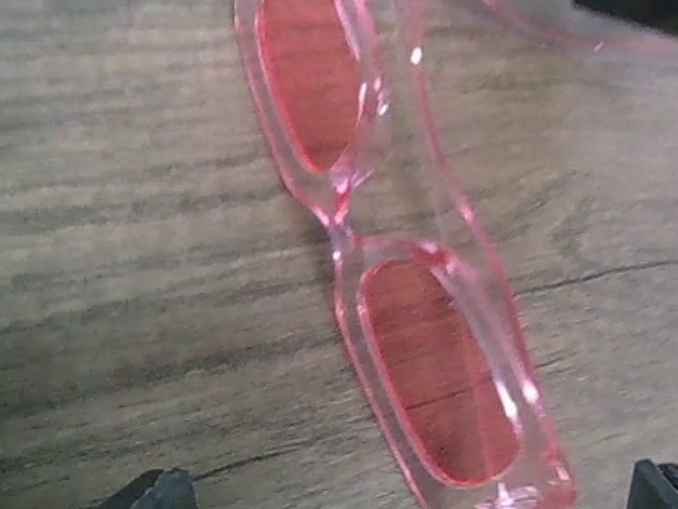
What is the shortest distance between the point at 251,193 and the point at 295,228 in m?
0.013

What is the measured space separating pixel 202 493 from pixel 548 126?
147 millimetres

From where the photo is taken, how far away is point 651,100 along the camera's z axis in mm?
242

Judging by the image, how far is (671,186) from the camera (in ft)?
0.754

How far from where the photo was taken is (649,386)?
0.650 ft

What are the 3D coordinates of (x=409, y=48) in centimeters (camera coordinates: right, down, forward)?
(2.1, -6.1, 20.9)

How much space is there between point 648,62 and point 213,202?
171 millimetres

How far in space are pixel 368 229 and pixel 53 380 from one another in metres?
0.080

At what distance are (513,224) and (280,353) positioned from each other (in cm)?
7.9

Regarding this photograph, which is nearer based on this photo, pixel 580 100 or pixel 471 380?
pixel 471 380

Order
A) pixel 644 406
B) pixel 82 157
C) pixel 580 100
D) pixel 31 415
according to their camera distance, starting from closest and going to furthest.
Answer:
pixel 31 415
pixel 82 157
pixel 644 406
pixel 580 100

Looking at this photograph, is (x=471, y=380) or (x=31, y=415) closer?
(x=31, y=415)

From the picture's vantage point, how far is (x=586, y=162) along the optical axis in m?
0.220

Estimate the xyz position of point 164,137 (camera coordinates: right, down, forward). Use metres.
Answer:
(-0.041, -0.028, 0.173)

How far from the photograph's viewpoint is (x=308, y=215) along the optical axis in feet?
0.588

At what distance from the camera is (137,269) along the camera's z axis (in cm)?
16.0

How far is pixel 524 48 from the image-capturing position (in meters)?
0.228

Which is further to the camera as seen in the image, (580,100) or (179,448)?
(580,100)

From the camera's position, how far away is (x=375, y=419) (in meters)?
0.167

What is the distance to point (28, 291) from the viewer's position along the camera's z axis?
0.151 metres

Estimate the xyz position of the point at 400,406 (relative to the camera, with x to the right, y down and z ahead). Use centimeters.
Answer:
(1.5, 3.6, 17.0)

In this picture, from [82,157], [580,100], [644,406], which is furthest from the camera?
[580,100]

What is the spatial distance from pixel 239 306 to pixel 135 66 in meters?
0.064
